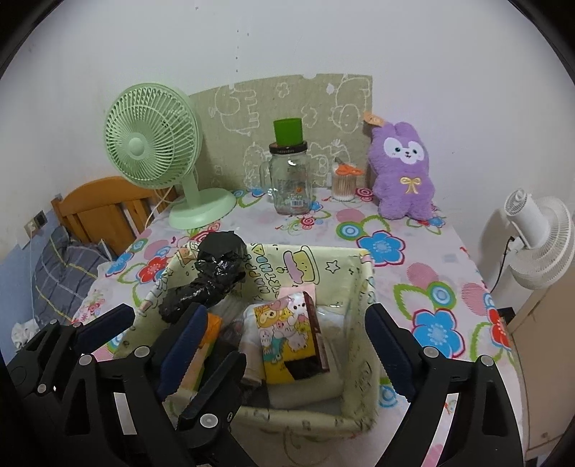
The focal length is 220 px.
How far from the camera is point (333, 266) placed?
0.206 meters

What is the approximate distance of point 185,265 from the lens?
0.736ft

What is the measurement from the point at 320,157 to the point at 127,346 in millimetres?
520

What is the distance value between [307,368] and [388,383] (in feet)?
0.336

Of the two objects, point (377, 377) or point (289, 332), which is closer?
point (377, 377)

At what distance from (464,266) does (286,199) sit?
0.351 metres

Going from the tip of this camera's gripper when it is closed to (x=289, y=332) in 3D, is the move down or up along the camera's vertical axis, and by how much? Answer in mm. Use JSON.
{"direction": "down", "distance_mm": 34}

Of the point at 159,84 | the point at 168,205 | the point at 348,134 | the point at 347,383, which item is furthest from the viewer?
the point at 168,205

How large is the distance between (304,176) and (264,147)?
178mm

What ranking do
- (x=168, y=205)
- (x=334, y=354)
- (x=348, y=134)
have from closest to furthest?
(x=334, y=354) < (x=348, y=134) < (x=168, y=205)

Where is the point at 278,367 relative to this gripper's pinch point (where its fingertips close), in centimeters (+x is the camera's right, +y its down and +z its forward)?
(-0.7, 6.0, 2.8)

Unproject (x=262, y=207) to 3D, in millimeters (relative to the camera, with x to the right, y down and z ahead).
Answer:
(-52, -86, 488)

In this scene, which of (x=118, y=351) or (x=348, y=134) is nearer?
(x=118, y=351)

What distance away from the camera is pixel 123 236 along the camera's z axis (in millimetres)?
747

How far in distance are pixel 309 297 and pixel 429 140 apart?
505mm

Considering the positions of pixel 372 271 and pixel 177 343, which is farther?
pixel 372 271

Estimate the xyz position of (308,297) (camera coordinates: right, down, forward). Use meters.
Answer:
(0.019, 0.044, 0.185)

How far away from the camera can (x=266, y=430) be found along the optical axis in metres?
0.093

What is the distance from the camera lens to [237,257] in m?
0.186

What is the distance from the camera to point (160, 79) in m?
0.390

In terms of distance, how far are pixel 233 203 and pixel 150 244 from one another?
217mm

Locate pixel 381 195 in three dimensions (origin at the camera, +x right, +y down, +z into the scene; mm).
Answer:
(189, -101, 403)

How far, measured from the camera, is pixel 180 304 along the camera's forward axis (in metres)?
0.166

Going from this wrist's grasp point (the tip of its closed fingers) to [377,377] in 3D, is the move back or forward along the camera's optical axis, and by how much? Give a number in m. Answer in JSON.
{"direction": "back", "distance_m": 0.023}

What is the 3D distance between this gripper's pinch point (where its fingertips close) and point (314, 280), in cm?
9.4

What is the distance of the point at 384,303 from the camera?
10.17 inches

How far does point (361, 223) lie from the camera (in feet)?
1.308
